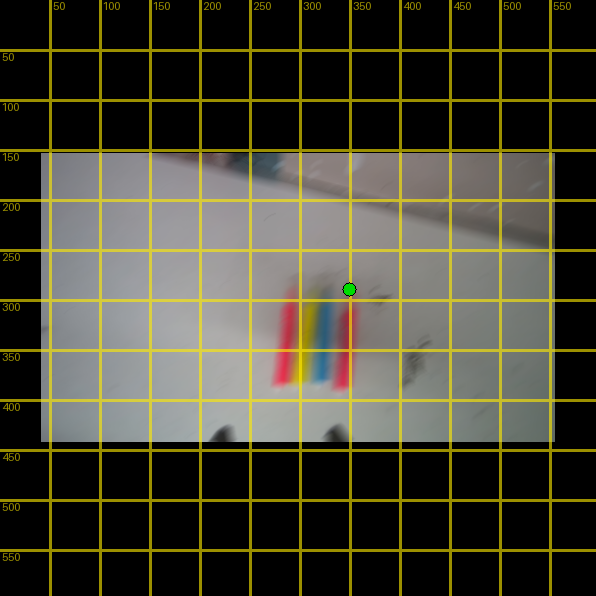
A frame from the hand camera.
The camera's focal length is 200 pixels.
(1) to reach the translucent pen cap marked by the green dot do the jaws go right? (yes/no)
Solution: Yes.
